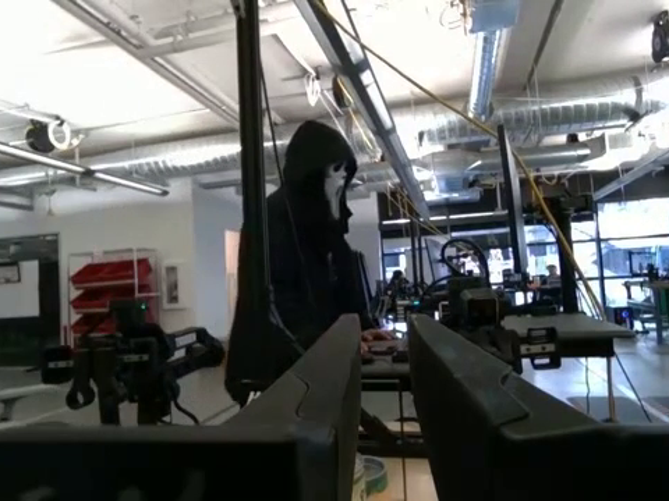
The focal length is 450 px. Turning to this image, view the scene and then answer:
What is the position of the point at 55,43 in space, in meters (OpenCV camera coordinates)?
(-1.942, -1.441, 3.190)

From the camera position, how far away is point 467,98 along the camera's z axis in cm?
461.3

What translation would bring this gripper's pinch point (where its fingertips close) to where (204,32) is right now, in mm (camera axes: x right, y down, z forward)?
(-849, -1423, 2827)

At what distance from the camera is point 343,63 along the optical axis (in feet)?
8.255

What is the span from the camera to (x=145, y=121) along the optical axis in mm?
4600

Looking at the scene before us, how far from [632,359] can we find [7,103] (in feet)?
21.453

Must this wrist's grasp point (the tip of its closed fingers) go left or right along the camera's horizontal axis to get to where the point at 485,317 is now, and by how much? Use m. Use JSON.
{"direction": "right", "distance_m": 0.197}

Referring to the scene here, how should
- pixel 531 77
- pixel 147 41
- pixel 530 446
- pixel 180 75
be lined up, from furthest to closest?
pixel 531 77, pixel 180 75, pixel 147 41, pixel 530 446

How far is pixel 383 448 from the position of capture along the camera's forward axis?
756 millimetres

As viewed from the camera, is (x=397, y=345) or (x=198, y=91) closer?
(x=397, y=345)

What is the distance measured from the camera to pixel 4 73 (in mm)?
3529

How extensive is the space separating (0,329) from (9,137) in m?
2.501

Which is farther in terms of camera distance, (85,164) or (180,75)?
(85,164)

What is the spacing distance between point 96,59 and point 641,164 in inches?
224.82

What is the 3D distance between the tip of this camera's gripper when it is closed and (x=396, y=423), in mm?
890

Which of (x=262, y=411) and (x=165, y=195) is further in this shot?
(x=165, y=195)

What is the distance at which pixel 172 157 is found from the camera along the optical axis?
16.812ft

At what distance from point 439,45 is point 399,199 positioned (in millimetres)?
2172

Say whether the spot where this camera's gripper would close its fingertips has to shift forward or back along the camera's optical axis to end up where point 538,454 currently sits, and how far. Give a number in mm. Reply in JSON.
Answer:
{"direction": "back", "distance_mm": 55}

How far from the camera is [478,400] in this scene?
0.069 metres

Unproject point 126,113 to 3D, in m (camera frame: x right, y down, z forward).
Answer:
(-1.984, -1.310, 4.367)

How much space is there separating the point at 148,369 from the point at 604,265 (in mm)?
5878

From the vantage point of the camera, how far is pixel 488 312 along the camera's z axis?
62.1 centimetres

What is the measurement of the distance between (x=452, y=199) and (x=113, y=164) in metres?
4.030

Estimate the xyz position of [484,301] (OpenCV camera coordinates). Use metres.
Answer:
(0.208, 0.070, 0.622)

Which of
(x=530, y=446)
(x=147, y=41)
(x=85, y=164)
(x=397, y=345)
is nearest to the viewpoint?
(x=530, y=446)

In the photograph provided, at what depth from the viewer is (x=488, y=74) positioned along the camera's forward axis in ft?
12.373
